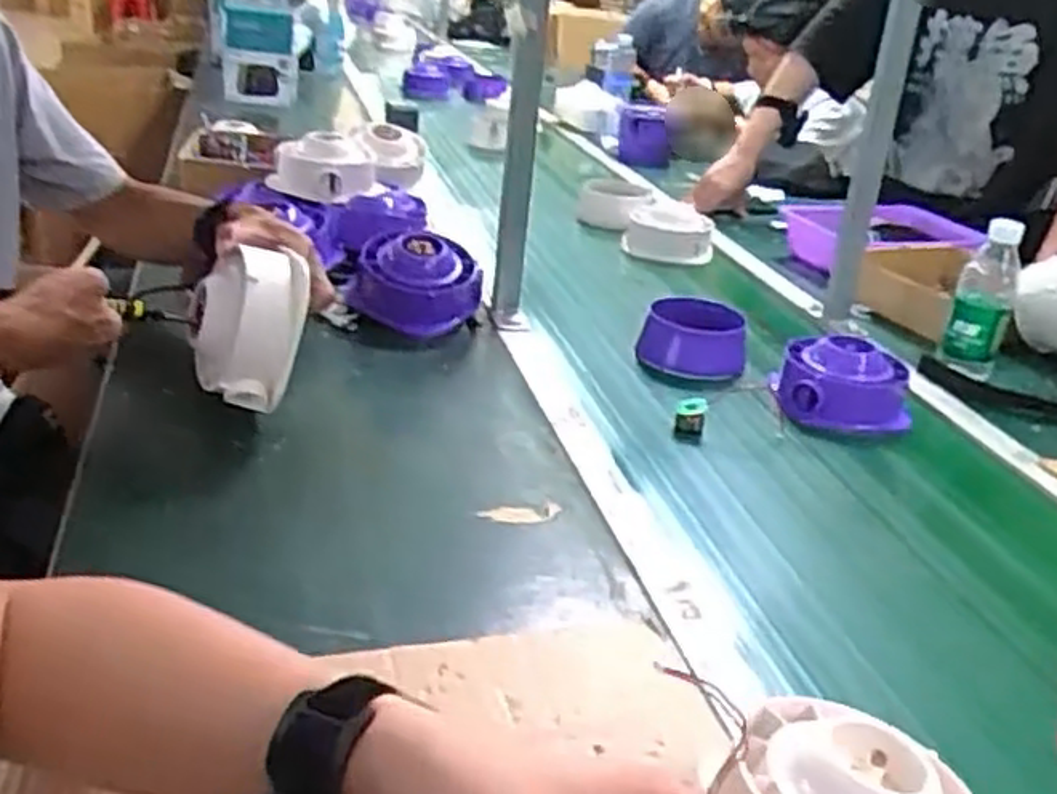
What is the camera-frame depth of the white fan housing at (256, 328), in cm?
81.7
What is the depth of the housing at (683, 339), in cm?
110.4
